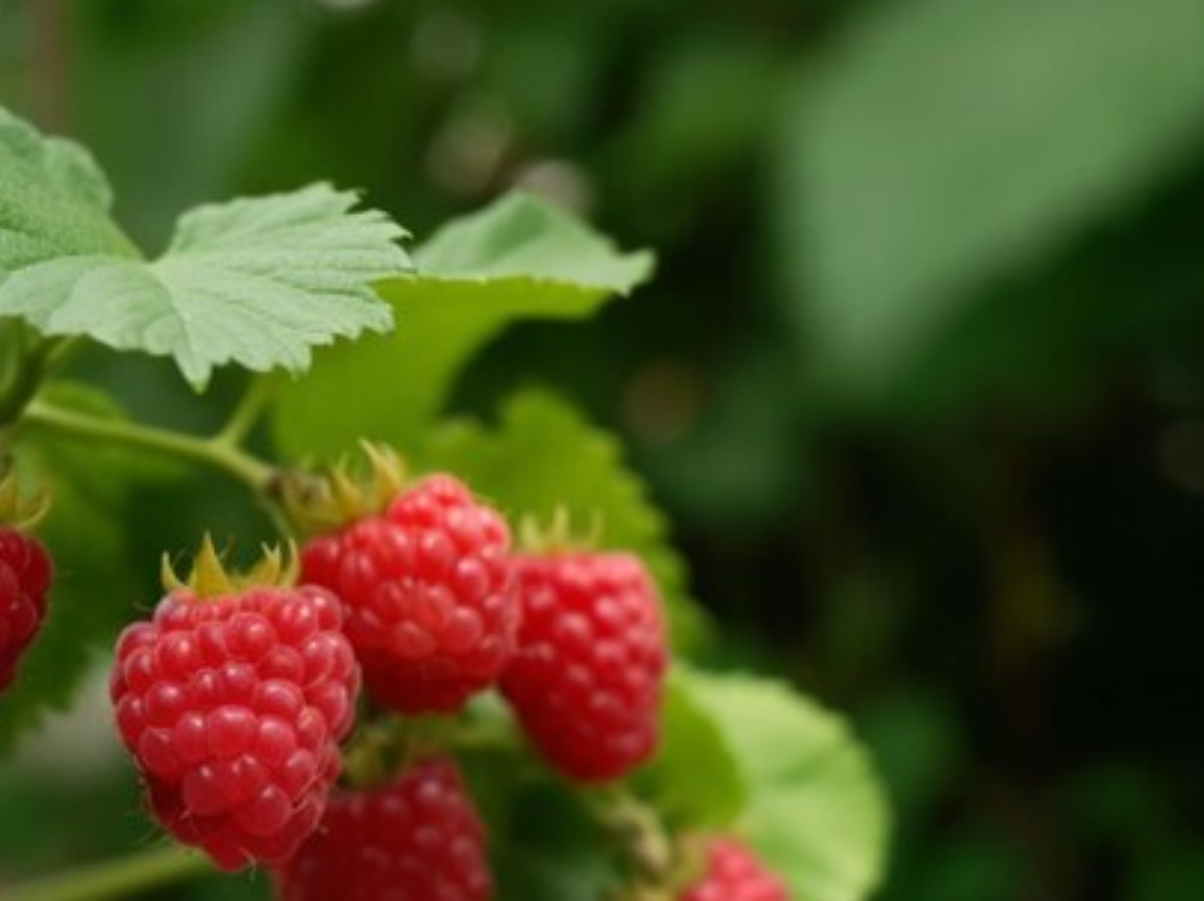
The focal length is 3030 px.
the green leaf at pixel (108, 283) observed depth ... 237 millimeters
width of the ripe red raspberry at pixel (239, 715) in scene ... 19 millimeters
